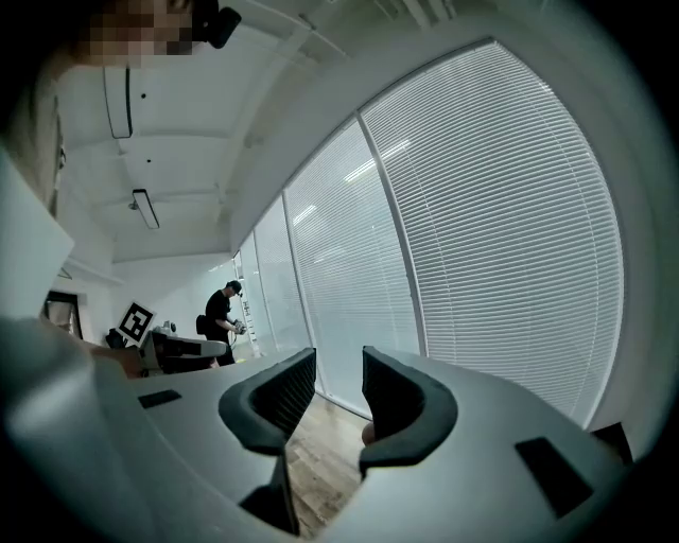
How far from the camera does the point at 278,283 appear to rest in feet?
6.310

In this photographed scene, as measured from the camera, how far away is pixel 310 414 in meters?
1.307

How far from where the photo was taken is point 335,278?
1247mm

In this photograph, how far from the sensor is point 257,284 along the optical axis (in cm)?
250.6

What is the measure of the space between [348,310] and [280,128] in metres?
1.549

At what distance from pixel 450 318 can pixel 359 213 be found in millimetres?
830

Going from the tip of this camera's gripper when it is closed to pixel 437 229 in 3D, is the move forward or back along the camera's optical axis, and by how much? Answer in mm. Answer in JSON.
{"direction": "forward", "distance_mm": 614}

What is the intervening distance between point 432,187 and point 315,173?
98.3cm

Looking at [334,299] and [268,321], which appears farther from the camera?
[268,321]

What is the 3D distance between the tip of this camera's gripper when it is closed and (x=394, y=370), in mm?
51

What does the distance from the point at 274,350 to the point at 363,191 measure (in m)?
2.642

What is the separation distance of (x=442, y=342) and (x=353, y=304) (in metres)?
0.630

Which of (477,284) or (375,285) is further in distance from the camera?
(375,285)

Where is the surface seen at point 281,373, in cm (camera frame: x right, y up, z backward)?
(-2.8, -5.1, -6.9)

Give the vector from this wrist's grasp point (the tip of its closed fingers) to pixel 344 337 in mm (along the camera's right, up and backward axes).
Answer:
(50, -495, -1149)

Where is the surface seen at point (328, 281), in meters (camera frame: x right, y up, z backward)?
(-0.087, -0.089, -1.308)

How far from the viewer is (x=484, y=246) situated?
58.0 centimetres

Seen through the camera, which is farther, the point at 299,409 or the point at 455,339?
the point at 455,339

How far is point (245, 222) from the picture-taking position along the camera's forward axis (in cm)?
232.4

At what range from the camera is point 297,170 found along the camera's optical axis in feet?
4.664

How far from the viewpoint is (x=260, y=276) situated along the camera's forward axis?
92.34 inches

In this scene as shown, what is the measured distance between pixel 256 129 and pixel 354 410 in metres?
2.645

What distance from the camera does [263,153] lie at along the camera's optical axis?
3.971 ft

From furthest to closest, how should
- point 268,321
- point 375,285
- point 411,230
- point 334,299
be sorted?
point 268,321 → point 334,299 → point 375,285 → point 411,230

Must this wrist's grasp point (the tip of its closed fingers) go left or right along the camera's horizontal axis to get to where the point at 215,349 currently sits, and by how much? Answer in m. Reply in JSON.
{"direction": "left", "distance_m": 0.203}

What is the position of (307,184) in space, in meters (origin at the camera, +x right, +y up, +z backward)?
(-0.293, 0.801, -1.361)

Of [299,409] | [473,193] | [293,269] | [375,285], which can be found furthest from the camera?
[293,269]
